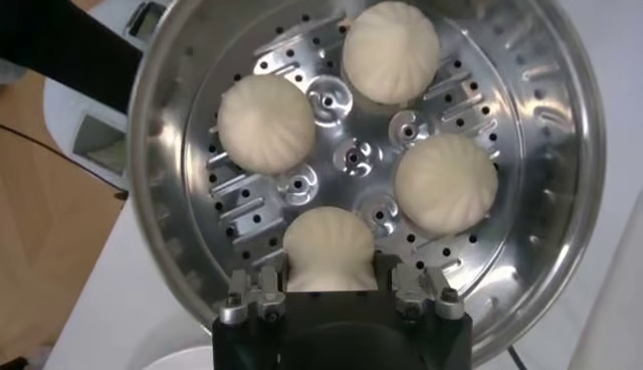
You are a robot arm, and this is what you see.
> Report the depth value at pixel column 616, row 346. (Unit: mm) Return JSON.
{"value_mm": 407}
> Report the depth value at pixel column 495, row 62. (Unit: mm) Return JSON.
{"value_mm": 265}
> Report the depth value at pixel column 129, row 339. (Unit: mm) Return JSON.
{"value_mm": 413}
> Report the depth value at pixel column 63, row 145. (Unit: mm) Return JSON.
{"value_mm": 961}
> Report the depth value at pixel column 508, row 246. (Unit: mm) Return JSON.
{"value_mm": 253}
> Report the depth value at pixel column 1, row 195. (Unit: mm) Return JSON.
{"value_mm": 1187}
